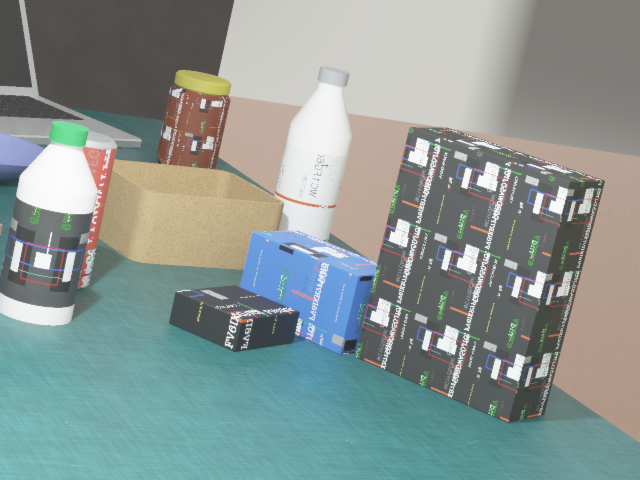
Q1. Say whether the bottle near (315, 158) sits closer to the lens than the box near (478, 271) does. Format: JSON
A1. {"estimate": false}

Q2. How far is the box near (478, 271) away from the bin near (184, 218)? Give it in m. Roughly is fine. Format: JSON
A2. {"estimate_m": 0.4}

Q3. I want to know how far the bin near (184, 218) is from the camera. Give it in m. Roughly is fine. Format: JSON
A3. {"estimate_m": 1.9}

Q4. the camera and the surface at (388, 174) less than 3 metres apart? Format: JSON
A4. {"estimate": false}

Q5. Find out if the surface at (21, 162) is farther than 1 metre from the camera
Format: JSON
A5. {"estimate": true}

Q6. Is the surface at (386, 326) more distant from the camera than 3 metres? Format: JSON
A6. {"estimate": false}

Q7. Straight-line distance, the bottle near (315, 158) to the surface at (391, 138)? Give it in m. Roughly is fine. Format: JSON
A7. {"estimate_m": 5.0}

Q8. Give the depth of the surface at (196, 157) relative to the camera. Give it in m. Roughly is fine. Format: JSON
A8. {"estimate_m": 2.3}

